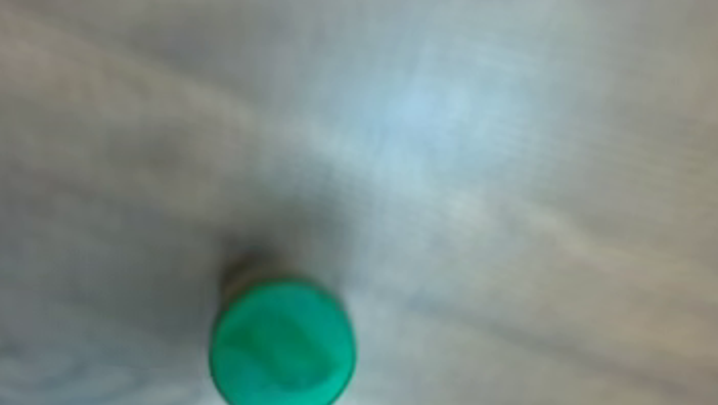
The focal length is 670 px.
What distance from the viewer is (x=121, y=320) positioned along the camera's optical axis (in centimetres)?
37.6

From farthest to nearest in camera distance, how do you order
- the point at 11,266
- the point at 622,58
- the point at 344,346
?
the point at 622,58, the point at 11,266, the point at 344,346

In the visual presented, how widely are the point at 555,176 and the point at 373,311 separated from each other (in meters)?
0.137

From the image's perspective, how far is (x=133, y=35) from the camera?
36.5 cm

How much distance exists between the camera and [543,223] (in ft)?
1.312

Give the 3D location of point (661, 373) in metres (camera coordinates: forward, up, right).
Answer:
(0.418, -0.113, 0.201)

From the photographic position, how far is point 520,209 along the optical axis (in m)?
0.397

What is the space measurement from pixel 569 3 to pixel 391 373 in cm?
24.6

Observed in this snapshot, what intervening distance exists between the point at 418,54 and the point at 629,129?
141mm

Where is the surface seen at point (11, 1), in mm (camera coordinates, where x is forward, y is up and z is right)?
(358, 102, -174)

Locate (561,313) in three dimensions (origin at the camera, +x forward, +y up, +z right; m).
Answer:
(0.406, -0.070, 0.128)

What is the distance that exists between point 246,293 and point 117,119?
132mm

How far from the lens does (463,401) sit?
40.2cm

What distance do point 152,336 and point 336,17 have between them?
0.204m

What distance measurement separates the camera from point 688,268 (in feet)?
1.359

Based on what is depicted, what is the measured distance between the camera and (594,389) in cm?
41.3

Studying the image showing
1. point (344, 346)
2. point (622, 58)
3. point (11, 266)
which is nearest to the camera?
point (344, 346)

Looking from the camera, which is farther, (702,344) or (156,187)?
(702,344)

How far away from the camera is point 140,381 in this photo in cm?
37.9

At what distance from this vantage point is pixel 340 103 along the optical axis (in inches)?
14.95

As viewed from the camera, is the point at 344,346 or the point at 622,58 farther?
the point at 622,58

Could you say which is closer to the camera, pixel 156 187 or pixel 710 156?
pixel 156 187

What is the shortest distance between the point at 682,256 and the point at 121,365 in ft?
1.136
